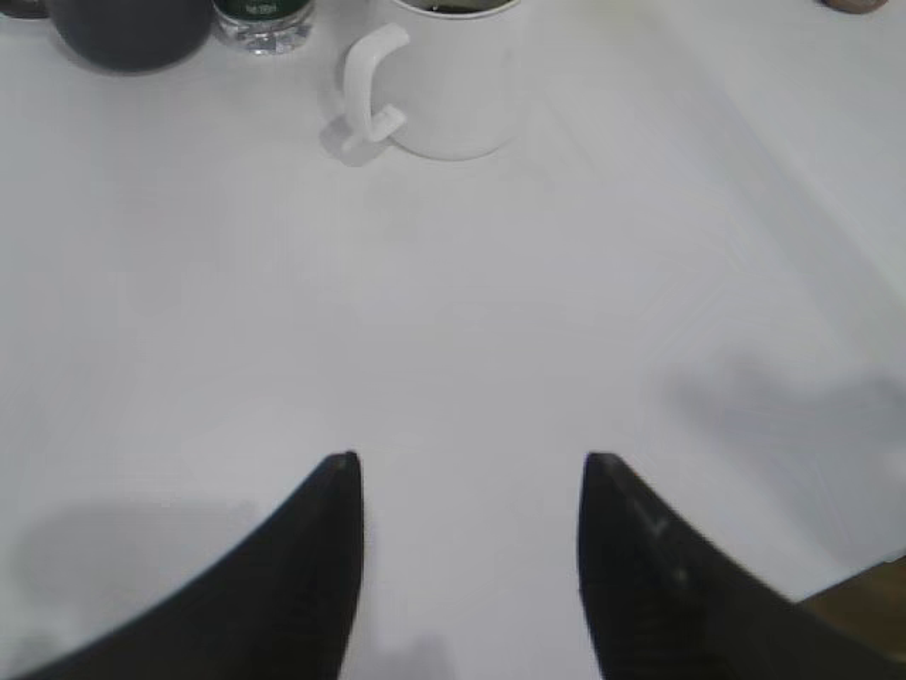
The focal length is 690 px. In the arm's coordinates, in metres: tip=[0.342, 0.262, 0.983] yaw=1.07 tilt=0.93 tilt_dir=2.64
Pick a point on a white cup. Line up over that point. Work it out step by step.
White cup: at (442, 77)
Where the gripper would land: (454, 636)
Gap right in the image ≈ -0.009 m
Gap up in the image ≈ 0.241 m
Image right, in the arm's axes = (cos(yaw), sin(yaw)) = (cos(1.07), sin(1.07)) = (0.480, 0.877)
Image up, in the arm's axes = (-sin(yaw), cos(yaw)) = (-0.877, 0.480)
Move = gap right * image right + gap up * image up = -0.009 * (0.480, 0.877) + 0.241 * (-0.877, 0.480) = (-0.216, 0.108) m
Target = tip + move = (0.342, 0.262) + (-0.216, 0.108) = (0.126, 0.370) m
Distance to move = sqrt((-0.216)^2 + 0.108^2) = 0.241 m
Lined up before moving (within 0.02 m)? 0.241 >= 0.02, so no
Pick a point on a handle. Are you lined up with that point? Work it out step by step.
Handle: at (365, 55)
Where the gripper would land: (454, 636)
Gap right in the image ≈ -0.044 m
Gap up in the image ≈ 0.234 m
Image right, in the arm's axes = (cos(yaw), sin(yaw)) = (cos(1.07), sin(1.07)) = (0.480, 0.877)
Image up, in the arm's axes = (-sin(yaw), cos(yaw)) = (-0.877, 0.480)
Move = gap right * image right + gap up * image up = -0.044 * (0.480, 0.877) + 0.234 * (-0.877, 0.480) = (-0.226, 0.074) m
Target = tip + move = (0.342, 0.262) + (-0.226, 0.074) = (0.116, 0.336) m
Distance to move = sqrt((-0.226)^2 + 0.074^2) = 0.238 m
Lined up (within 0.02 m)? 0.238 >= 0.02, so no
